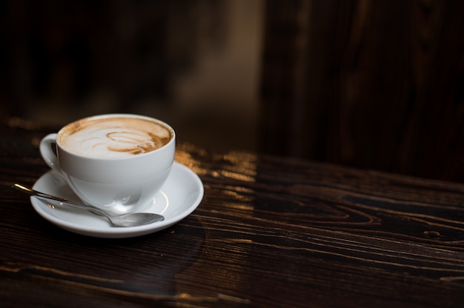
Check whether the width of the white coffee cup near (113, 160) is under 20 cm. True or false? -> True
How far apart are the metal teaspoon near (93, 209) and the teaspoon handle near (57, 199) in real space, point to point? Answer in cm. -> 3.2 cm
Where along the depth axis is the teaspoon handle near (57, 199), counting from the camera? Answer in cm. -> 64.9 cm
